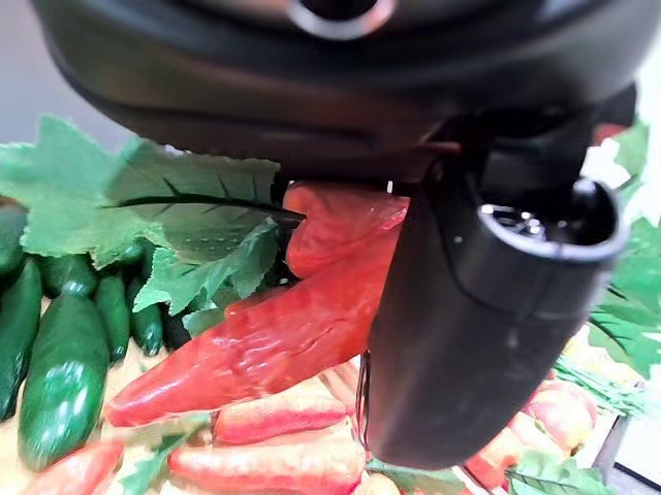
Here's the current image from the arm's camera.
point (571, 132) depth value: 51 millimetres
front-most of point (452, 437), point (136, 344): Point (452, 437)
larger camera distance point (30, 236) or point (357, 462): Point (357, 462)
